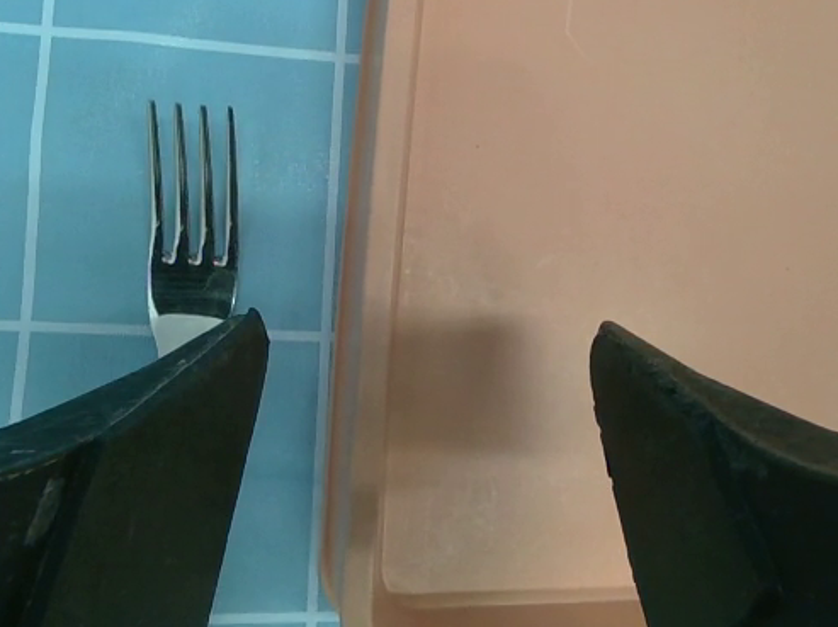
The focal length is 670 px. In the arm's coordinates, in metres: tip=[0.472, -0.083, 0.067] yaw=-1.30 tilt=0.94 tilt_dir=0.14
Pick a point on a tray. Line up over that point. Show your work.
Tray: pixel (672, 104)
Where the gripper would land: (404, 331)
Error right in the image ≈ 0.079 m
Error up in the image ≈ 0.066 m
Image right, in the arm's axes = (cos(yaw), sin(yaw)) = (cos(-1.30), sin(-1.30)) = (0.267, -0.964)
Image up, in the arm's axes = (-sin(yaw), cos(yaw)) = (0.964, 0.267)
Move = error right × image right + error up × image up = 0.079 × (0.267, -0.964) + 0.066 × (0.964, 0.267) = (0.085, -0.059) m
Goal = tip + move = (0.472, -0.083) + (0.085, -0.059) = (0.557, -0.142) m
Distance to move = √(0.085² + (-0.059)²) = 0.103 m
Lined up to begin with (within 0.02 m)? 0.103 ≥ 0.02, so no
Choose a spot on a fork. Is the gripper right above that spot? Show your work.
Fork: pixel (192, 288)
Where the gripper would land: (404, 331)
Error right in the image ≈ -0.058 m
Error up in the image ≈ 0.012 m
Image right, in the arm's axes = (cos(yaw), sin(yaw)) = (cos(-1.30), sin(-1.30)) = (0.267, -0.964)
Image up, in the arm's axes = (-sin(yaw), cos(yaw)) = (0.964, 0.267)
Move = error right × image right + error up × image up = -0.058 × (0.267, -0.964) + 0.012 × (0.964, 0.267) = (-0.004, 0.059) m
Goal = tip + move = (0.472, -0.083) + (-0.004, 0.059) = (0.468, -0.024) m
Distance to move = √((-0.004)² + 0.059²) = 0.059 m
Lined up (within 0.02 m)? 0.059 ≥ 0.02, so no
